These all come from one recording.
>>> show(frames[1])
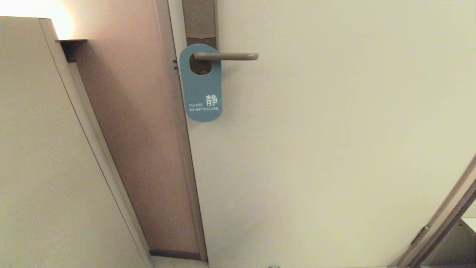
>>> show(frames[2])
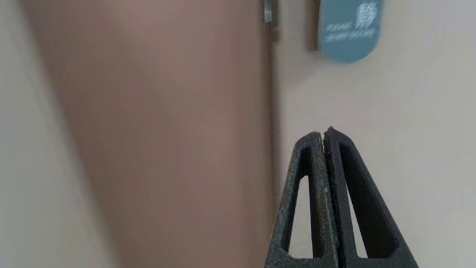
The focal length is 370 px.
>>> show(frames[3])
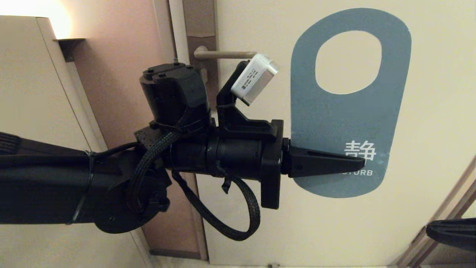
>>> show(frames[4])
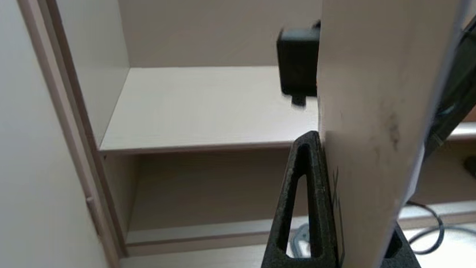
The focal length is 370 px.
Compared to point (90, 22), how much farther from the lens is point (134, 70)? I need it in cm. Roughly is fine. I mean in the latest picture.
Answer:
40
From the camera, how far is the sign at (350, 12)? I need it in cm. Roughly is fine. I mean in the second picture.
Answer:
45
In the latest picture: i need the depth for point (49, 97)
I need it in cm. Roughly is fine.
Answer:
76
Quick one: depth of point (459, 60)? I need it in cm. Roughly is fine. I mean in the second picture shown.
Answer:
58
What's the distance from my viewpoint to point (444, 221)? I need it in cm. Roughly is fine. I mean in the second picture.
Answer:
73
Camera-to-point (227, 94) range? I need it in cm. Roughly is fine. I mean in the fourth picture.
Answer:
126
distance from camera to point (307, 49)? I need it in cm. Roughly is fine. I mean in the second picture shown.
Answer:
54
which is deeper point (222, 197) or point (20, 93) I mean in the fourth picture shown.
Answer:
point (222, 197)
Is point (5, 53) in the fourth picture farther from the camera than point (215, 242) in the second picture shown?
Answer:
No.
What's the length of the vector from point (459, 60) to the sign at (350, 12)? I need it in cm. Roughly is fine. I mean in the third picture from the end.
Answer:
26
